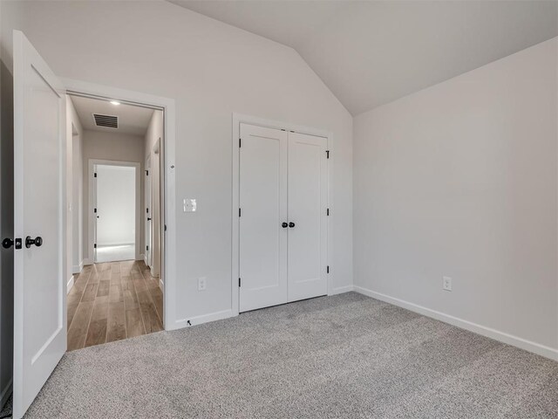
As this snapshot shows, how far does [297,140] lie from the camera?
3262 millimetres

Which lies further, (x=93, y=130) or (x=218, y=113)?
(x=93, y=130)

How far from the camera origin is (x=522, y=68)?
2184 mm

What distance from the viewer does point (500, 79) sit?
231cm

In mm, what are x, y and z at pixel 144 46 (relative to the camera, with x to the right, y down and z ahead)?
(-1171, -1414, 2408)

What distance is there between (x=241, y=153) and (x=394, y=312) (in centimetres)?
234

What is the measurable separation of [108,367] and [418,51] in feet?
11.9

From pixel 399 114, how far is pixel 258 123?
5.27 feet

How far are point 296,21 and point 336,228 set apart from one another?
236 cm

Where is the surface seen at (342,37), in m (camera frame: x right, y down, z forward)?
(0.66, -1.78, 2.88)

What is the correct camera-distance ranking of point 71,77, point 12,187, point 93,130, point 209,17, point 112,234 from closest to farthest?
point 12,187, point 71,77, point 209,17, point 93,130, point 112,234

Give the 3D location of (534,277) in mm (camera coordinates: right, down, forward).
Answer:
(1971, 522, 2141)

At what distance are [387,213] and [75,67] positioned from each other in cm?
328

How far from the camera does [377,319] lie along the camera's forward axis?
2742 mm

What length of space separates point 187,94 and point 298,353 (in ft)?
7.99

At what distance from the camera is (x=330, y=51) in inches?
122

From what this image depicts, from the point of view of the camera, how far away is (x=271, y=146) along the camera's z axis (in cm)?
308

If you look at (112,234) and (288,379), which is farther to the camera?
(112,234)

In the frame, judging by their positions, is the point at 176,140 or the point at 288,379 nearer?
the point at 288,379

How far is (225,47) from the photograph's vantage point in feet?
9.17

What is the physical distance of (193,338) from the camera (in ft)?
7.69

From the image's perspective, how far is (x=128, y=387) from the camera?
5.56 feet

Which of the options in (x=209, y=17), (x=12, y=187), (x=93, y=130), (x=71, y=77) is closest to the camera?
(x=12, y=187)
